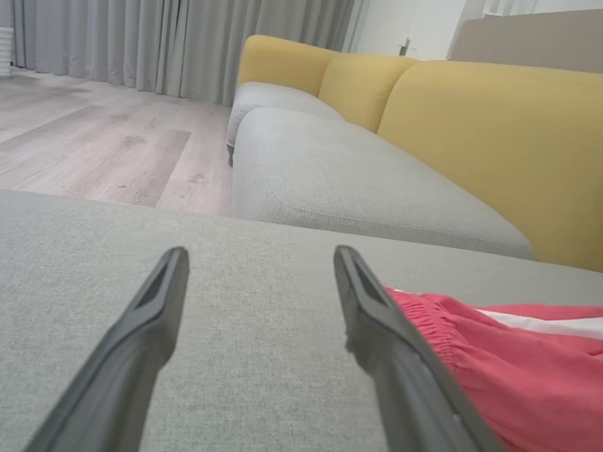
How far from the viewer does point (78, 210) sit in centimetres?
36.4

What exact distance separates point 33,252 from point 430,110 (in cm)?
130.7

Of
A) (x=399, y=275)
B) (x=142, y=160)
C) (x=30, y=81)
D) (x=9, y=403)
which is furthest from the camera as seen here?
(x=30, y=81)

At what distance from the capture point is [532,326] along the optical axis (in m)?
0.30

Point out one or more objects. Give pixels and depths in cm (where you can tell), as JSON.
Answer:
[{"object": "yellow backrest", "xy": [528, 137], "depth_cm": 89.5}, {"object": "garment", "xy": [558, 393]}]

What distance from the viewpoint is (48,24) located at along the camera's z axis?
2.91 metres

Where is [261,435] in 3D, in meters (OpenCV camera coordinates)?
(-0.021, 0.110, 0.188)

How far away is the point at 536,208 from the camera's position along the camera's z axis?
834 millimetres

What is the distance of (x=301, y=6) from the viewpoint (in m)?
3.29

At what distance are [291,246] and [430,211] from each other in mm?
425

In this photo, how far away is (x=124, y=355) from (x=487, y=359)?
220mm

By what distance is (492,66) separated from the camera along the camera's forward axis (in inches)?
45.72

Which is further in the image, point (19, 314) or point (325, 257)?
point (325, 257)

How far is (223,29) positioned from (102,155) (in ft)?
7.35

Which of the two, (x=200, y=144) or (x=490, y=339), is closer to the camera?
(x=490, y=339)

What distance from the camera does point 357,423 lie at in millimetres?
210

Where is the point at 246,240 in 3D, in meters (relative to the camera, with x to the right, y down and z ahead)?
(-0.057, 0.016, 0.379)

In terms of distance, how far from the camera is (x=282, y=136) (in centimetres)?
101.3
